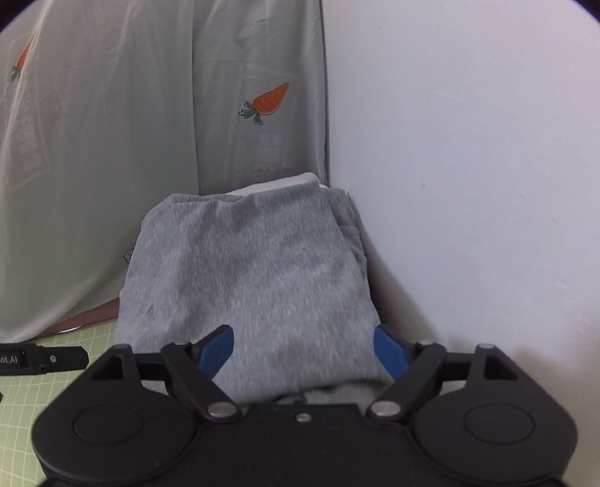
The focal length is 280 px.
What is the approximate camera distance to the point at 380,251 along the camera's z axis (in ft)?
0.797

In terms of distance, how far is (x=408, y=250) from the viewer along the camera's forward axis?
19.8cm

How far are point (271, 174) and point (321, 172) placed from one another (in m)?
0.069

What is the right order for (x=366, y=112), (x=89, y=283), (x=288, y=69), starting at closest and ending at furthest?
(x=366, y=112) → (x=288, y=69) → (x=89, y=283)

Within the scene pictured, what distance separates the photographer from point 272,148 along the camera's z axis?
334 mm

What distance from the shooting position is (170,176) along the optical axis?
1.091 ft

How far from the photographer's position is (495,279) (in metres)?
0.119

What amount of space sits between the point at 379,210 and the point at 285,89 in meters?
0.187

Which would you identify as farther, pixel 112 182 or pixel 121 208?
pixel 121 208

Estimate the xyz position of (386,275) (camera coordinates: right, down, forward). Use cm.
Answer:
(7.2, 1.3, 24.2)

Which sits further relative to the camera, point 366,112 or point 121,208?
point 121,208

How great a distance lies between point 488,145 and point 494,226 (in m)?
0.039

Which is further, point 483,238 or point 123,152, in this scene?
point 123,152

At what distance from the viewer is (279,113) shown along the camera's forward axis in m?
0.302

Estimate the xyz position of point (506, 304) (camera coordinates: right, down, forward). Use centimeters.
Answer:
(10.1, 2.2, 11.4)

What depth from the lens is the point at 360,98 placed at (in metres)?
0.203

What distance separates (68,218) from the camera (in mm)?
288

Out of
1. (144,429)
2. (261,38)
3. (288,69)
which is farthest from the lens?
(288,69)

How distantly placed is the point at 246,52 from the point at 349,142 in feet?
0.528

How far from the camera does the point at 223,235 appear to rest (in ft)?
0.859

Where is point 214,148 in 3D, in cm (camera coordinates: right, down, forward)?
(-11.6, -14.3, 32.1)

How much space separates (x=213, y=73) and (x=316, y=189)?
0.604 ft

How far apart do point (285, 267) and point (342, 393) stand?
12.4cm
